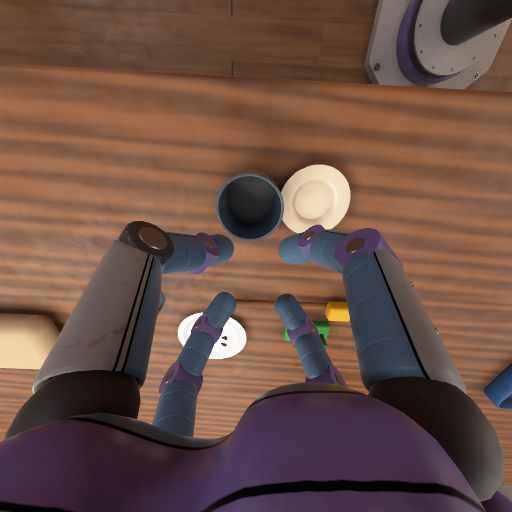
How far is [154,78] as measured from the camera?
280 mm

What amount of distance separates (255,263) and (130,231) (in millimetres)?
346

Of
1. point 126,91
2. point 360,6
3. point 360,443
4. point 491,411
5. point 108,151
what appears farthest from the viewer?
point 360,6

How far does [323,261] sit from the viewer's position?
0.11m

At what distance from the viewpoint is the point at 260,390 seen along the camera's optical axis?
650 millimetres

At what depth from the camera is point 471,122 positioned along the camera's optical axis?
30.0 centimetres

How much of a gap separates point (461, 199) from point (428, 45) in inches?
31.64

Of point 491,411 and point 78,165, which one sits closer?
point 78,165

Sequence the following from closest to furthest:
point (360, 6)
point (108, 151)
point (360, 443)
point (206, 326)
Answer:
1. point (360, 443)
2. point (206, 326)
3. point (108, 151)
4. point (360, 6)

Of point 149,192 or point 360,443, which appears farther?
point 149,192

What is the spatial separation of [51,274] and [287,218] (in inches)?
20.89

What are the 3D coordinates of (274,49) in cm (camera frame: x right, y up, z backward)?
(7.8, 86.9, -83.1)

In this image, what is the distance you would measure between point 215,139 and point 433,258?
484mm

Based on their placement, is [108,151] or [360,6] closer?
[108,151]

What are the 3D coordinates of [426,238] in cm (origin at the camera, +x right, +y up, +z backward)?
(33.7, 3.5, -39.1)

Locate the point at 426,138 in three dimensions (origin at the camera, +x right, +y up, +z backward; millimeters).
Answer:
(268, 185, -311)

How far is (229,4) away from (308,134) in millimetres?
936

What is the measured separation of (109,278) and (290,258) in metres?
0.11

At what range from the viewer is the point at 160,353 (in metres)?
0.57

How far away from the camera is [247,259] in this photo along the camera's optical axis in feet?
1.37

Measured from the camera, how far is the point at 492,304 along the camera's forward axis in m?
0.47

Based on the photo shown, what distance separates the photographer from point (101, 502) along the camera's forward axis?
3.0 cm

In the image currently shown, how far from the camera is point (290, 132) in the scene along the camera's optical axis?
1.013 ft
